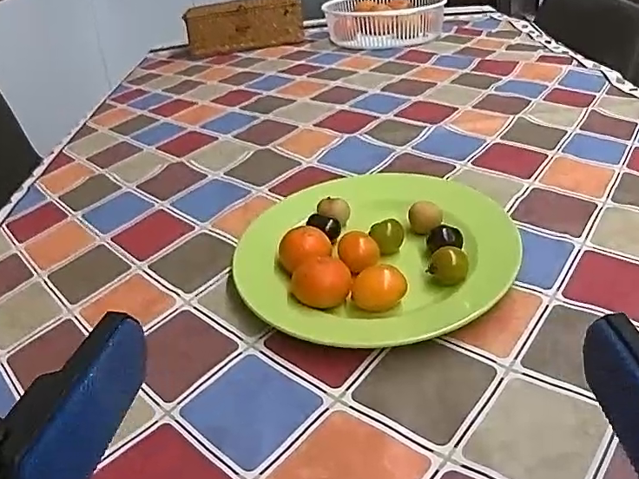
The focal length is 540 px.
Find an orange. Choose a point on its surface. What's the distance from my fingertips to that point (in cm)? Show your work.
Where the fingertips would meet: at (364, 304), depth ~ 13.1 cm
Orange: at (319, 282), depth ~ 35.4 cm
Forward = object depth - fingertip depth = 35.4 - 13.1 = 22.3 cm
Right of the fingertips ~ -3.1 cm
Down from the fingertips ~ 4.4 cm
Straight-line distance = sqrt(forward**2 + right**2 + down**2) = sqrt(22.3**2 + (-3.1)**2 + 4.4**2) = 22.9 cm
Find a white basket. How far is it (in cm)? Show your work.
Position in the image: (416, 23)
Opposite edges: (328, 24), (443, 15)
Size in the image = sqrt((443 - 328)**2 + (24 - 15)**2) = 115 px
True size ~ 23.5 cm
Depth = focal length * true size / size in the image = 540 * 23.5 / 115 = 110.3 cm
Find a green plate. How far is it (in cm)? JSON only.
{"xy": [431, 310], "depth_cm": 34.7}
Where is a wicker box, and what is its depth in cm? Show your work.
Position in the image: (272, 20)
Opposite edges: (186, 33), (301, 16)
Size in the image = sqrt((301 - 186)**2 + (33 - 16)**2) = 116 px
True size ~ 25.3 cm
Depth = focal length * true size / size in the image = 540 * 25.3 / 116 = 117.8 cm
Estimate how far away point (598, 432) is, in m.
0.254
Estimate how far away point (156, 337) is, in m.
0.354
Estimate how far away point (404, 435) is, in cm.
27.2
